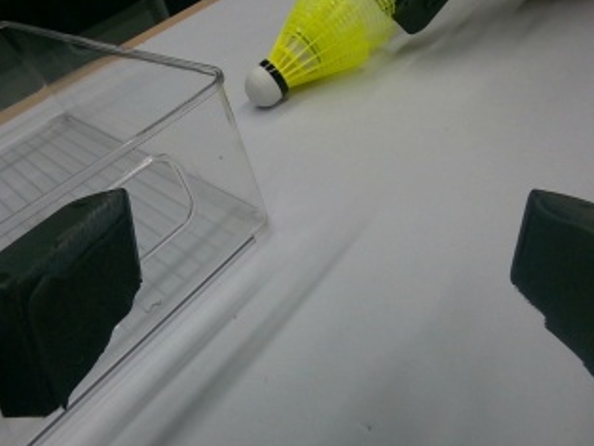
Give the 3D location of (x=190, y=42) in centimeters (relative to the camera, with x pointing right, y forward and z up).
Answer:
(-10.6, 41.1, 18.0)

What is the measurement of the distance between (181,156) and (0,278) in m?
0.092

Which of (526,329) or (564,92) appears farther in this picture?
(564,92)

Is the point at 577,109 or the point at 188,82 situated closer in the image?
the point at 188,82

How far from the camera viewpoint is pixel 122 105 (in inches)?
9.34

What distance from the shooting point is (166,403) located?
0.490ft

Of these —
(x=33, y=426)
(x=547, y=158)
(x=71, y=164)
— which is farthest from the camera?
(x=71, y=164)

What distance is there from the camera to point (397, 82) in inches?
10.86

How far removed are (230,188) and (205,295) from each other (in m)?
0.048

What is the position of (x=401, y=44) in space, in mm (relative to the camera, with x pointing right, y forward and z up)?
(80, 314, 136)

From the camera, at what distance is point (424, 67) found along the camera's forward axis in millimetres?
282

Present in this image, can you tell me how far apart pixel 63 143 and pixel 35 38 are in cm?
7.3

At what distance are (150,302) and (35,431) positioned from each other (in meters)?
0.061

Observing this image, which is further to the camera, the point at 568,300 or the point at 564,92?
the point at 564,92

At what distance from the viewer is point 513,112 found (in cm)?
22.8

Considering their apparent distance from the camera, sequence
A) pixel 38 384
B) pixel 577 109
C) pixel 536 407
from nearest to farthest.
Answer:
pixel 38 384, pixel 536 407, pixel 577 109

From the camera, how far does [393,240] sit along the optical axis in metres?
0.181

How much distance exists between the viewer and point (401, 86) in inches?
10.68

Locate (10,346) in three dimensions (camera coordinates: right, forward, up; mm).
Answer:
(-42, 61, -18)

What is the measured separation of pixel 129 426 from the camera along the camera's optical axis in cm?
14.6

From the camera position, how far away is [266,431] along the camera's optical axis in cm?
13.5

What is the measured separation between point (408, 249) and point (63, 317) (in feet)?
0.456

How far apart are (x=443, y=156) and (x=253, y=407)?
0.152 meters
